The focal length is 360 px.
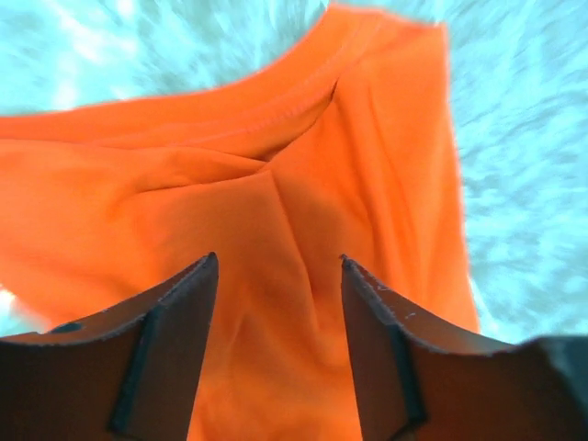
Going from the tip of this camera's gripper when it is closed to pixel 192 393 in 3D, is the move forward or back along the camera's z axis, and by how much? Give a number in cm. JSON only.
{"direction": "back", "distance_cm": 3.4}

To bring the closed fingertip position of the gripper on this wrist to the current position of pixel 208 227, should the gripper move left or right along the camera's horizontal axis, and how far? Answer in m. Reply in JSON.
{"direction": "left", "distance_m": 0.035}

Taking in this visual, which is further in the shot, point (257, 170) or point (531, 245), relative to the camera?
point (531, 245)

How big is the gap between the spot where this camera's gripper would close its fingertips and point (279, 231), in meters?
0.032

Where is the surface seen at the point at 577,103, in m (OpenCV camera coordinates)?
(0.201, -0.084, 0.250)

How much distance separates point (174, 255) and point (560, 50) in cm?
28.5

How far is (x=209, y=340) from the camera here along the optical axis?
18.1 cm

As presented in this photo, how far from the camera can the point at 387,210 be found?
192 millimetres

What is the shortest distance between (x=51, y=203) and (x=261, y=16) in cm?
13.8

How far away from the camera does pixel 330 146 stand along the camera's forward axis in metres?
0.192

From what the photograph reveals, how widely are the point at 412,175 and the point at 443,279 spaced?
6.7 cm

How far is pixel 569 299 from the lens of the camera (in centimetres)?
25.7

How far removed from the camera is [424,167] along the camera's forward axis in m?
0.198

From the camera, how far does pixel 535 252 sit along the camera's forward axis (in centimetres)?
24.6

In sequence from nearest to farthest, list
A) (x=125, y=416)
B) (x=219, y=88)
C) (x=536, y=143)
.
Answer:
(x=125, y=416) → (x=219, y=88) → (x=536, y=143)

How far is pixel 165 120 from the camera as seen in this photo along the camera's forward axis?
0.175m

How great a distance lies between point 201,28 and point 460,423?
0.630 feet

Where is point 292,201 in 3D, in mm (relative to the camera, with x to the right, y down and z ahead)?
(0, -11, 187)

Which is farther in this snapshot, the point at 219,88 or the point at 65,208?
the point at 219,88

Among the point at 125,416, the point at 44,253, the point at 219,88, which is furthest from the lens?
the point at 219,88

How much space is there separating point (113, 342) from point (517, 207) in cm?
25.6

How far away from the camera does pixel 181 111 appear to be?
17.7 centimetres

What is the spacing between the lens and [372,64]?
0.192m

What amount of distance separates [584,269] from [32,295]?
34.4 centimetres

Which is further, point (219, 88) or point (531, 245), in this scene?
point (531, 245)

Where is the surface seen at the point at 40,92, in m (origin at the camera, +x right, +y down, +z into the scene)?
(-0.115, -0.059, 0.162)

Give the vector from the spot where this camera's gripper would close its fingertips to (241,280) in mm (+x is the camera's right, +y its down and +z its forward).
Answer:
(-20, 12, 33)
